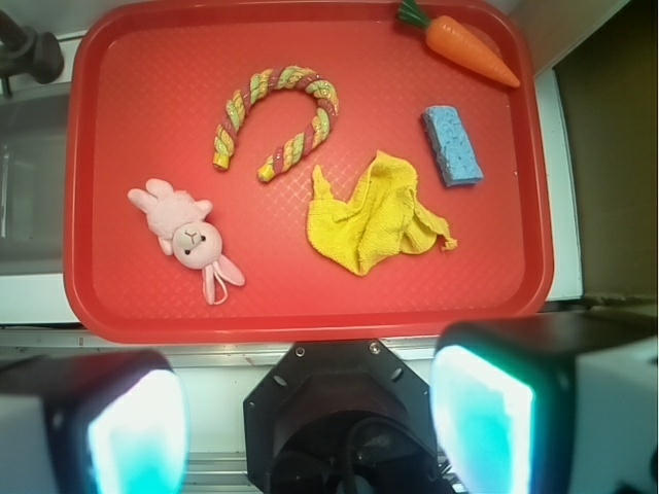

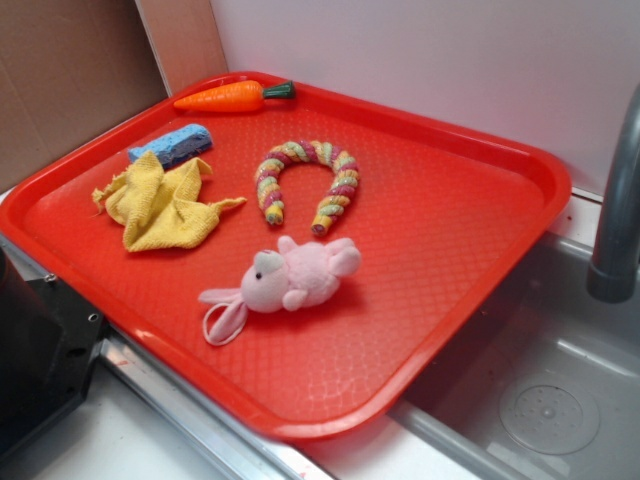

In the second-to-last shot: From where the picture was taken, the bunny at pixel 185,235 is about 25 centimeters away.
